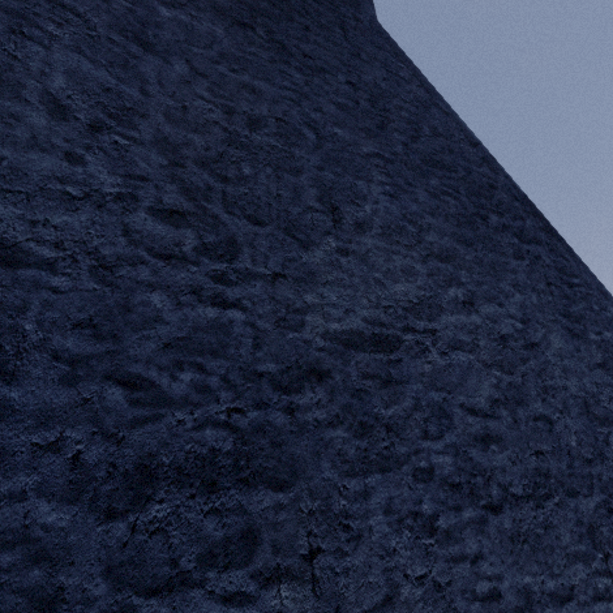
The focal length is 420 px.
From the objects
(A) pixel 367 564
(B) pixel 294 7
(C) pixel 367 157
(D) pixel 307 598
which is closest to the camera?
(D) pixel 307 598

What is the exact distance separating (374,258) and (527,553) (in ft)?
6.16

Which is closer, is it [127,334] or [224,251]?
[127,334]

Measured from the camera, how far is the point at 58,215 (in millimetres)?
1924

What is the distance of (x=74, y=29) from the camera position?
92.3 inches

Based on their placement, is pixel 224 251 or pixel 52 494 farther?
pixel 224 251

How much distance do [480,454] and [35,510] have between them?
2.09 metres

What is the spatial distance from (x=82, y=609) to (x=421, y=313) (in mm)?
2095

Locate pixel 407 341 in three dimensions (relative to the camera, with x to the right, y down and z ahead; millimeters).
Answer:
(612, 208, 2437)

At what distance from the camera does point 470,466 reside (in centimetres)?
224

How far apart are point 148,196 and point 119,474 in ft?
4.25

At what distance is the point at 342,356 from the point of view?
2.23 metres

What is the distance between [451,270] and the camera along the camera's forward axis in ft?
9.29

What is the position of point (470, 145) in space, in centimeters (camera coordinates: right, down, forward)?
(144, -140, 357)

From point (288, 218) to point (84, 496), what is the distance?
1.67 m

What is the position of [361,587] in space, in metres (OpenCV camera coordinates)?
(0.25, 1.24, 1.79)

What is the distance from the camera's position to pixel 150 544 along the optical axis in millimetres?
1599

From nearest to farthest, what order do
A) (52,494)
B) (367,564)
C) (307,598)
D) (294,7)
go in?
(52,494), (307,598), (367,564), (294,7)

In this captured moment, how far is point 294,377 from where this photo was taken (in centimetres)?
209

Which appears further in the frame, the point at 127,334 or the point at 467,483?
the point at 467,483

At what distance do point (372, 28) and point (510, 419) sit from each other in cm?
346

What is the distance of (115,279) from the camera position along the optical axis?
1.93m

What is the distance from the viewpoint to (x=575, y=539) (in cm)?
229
